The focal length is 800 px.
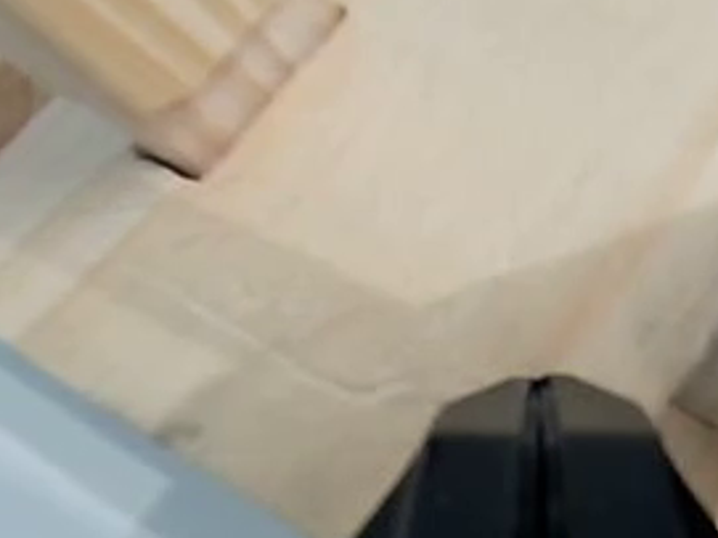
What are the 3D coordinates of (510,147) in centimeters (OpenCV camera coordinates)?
(2.3, -1.8, 12.2)

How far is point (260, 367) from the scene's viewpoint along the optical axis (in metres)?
0.12

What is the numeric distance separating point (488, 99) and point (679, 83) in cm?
2.9

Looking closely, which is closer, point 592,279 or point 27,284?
point 592,279

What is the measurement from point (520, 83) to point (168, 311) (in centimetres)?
6.4

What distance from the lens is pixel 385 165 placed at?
127mm

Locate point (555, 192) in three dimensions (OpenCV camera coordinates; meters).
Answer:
(0.028, -0.011, 0.116)

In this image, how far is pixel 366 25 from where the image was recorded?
0.14 m

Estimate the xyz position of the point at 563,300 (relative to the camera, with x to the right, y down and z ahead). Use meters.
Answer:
(0.027, 0.004, 0.107)

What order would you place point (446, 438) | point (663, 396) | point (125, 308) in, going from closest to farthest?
point (446, 438) < point (663, 396) < point (125, 308)

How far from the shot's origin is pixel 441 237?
0.12 m

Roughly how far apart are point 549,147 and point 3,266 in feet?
0.29

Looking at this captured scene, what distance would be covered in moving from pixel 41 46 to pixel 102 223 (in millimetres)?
27

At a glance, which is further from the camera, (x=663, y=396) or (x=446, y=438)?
(x=663, y=396)

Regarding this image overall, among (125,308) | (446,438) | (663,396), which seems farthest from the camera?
(125,308)

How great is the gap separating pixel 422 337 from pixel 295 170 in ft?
0.12

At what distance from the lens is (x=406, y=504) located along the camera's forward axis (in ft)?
0.23

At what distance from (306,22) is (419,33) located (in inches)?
0.72

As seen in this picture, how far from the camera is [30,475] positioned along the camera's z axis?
144mm

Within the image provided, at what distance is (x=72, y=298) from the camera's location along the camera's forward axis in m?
0.13

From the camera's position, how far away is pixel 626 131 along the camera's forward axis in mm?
119

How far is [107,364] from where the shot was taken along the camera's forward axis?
0.411ft
